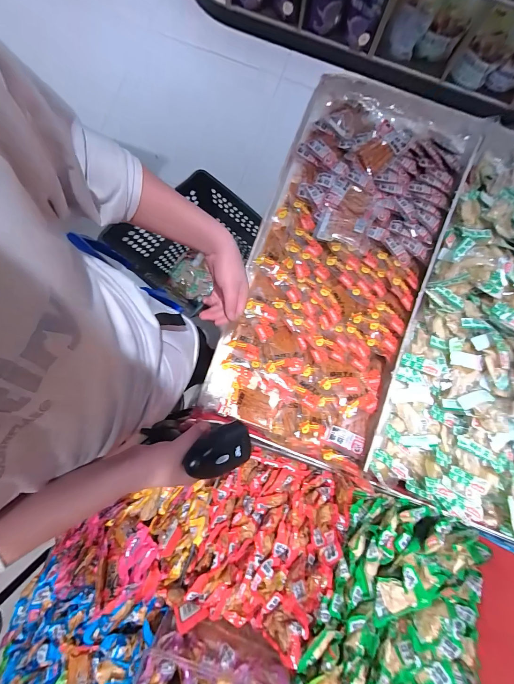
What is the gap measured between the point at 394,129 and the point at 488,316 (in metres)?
0.48

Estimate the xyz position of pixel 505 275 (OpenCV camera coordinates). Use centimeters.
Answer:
(53.1, -14.2, 61.6)

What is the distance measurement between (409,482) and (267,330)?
0.47 m

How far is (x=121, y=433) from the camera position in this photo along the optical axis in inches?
16.76

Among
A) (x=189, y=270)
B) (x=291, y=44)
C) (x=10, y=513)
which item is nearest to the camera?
(x=10, y=513)

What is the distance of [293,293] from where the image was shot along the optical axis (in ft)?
2.18

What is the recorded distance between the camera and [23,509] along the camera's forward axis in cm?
32.9

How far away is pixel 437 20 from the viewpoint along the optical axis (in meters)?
1.36

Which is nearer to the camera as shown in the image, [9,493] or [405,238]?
[9,493]

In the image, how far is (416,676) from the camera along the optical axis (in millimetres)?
483

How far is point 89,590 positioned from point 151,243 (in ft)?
3.48

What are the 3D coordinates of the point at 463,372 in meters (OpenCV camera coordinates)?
(0.452, 0.066, 0.633)

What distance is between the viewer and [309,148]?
0.70 metres

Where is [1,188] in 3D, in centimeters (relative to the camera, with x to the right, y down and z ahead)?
(-16.6, -10.0, 18.6)

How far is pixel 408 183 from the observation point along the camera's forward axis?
0.69 metres

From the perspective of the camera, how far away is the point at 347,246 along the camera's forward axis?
655 mm

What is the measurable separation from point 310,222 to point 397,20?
1.56m

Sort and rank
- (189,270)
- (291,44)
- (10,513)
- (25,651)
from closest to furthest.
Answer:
(10,513), (25,651), (189,270), (291,44)

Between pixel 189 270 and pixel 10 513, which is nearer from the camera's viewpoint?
pixel 10 513

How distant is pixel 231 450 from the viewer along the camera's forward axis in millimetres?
388

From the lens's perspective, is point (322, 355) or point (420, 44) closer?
point (322, 355)

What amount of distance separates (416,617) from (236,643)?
0.32 meters

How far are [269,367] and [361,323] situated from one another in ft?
0.75
